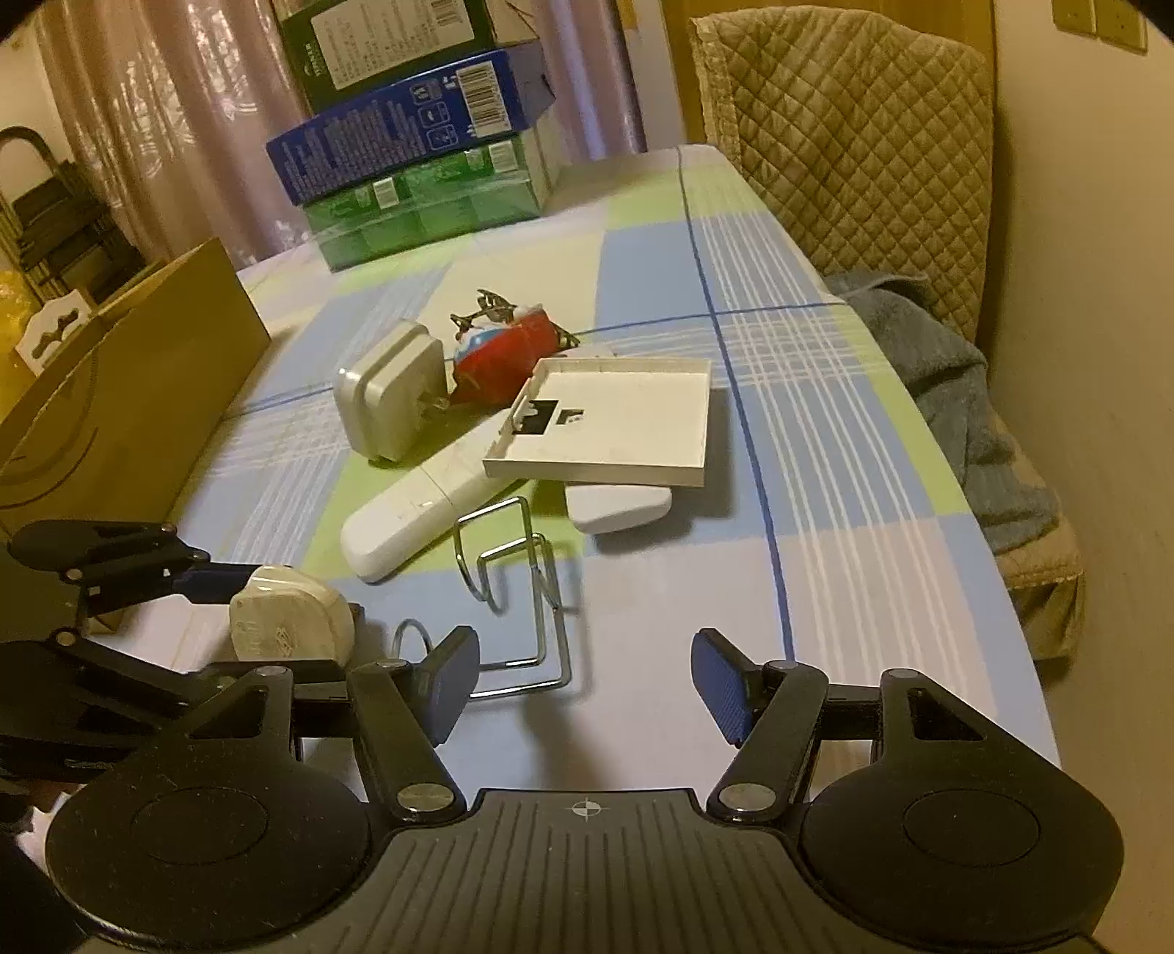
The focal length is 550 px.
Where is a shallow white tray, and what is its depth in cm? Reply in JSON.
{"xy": [605, 419], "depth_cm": 24.4}
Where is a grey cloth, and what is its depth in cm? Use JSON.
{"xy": [939, 365], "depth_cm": 54.3}
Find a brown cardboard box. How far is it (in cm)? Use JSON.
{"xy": [148, 432], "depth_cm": 30.5}
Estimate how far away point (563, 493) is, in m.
0.25
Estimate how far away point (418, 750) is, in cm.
6.7
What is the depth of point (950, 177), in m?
0.52
